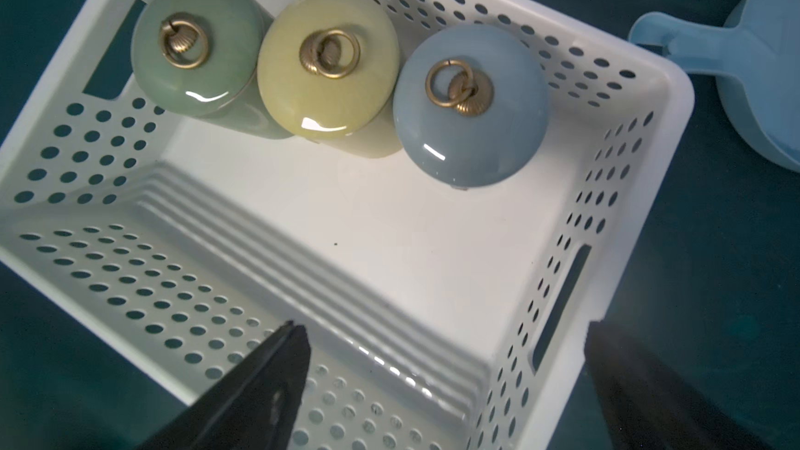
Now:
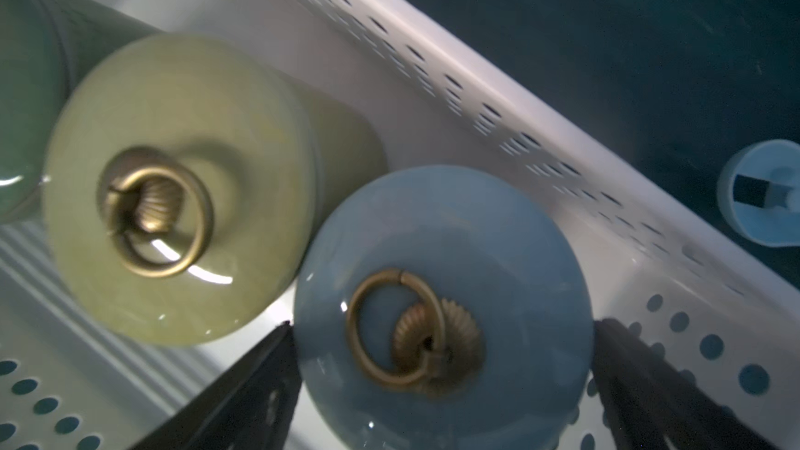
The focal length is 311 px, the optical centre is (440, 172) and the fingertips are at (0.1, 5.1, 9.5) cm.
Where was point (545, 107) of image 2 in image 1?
out of view
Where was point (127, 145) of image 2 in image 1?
[311, 32]
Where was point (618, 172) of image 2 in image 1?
[561, 20]
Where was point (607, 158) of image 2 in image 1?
[554, 14]
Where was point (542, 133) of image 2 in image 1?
[514, 7]
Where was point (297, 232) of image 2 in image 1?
[396, 59]
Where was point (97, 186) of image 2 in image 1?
[299, 51]
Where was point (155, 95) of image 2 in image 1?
[322, 10]
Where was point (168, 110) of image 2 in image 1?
[328, 15]
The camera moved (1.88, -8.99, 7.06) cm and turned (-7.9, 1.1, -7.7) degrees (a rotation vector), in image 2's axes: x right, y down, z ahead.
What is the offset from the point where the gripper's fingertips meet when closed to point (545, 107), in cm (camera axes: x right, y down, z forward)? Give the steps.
Same point in image 1: out of view, so can't triangulate
Estimated depth ≈ 7.9 cm
Right of the camera ≈ 2.7 cm
Down from the camera ≈ -1.5 cm
Offset = (right, down, depth) - fingertips = (2.7, -1.5, 7.9) - (0.1, 5.1, 9.5) = (2.6, -6.6, -1.6) cm
Is that point where the fingertips would close? no
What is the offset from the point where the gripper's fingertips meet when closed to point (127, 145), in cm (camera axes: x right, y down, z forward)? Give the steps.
Same point in image 1: (311, 32)
Lens distortion: small
With the camera's turn undone = (311, 32) rotated by (7.9, -1.1, 7.7) degrees = (318, -43)
Shift in x = 318 - 127 = 191 px
Pixels from centre = 318 - 440 = -122 px
Depth = (focal length × move right - pixels from centre × move ahead) / shift = (311 × 1.88 - (-122) × 7.06) / 191 = (584.68 - (-861.32)) / 191 = 1446 / 191 = 7.6 cm
Right of the camera = (x - centre x) × depth / focal length = (127 - 440) × 7.6 / 311 = -7.6 cm
Down from the camera = (y - centre y) × depth / focal length = (145 - 172) × 7.6 / 311 = -0.7 cm
Offset = (right, down, depth) - fingertips = (-7.6, -0.7, 7.6) - (0.1, 5.1, 9.5) = (-7.7, -5.8, -1.9) cm
Is that point where the fingertips would close? no
